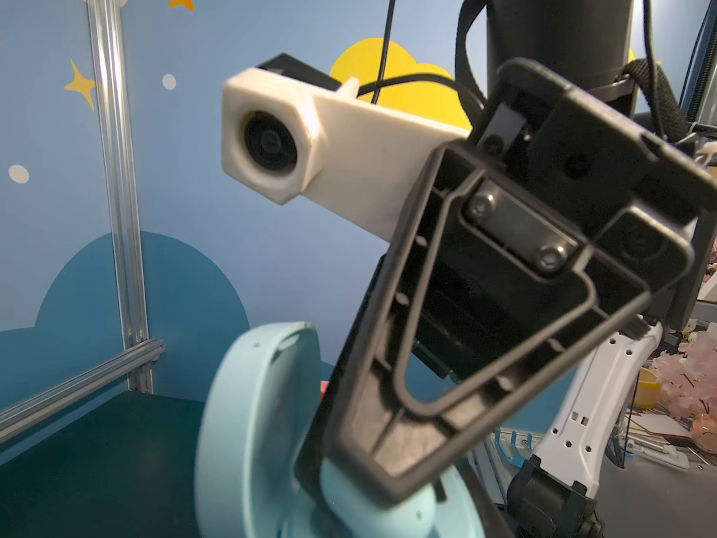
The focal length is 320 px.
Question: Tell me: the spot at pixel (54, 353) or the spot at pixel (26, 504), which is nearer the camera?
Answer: The spot at pixel (26, 504).

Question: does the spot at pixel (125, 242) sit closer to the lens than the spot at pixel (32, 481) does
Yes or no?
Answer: No.

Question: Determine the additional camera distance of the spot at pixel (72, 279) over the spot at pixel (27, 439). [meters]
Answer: About 0.077 metres.

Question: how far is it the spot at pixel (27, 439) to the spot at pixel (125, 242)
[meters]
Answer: About 0.321 metres.

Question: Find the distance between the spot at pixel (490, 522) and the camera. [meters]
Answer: About 0.062 metres.

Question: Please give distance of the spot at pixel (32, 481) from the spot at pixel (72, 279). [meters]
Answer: About 0.285 metres.

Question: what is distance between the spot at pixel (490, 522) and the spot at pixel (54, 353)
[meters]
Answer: About 0.714 metres.

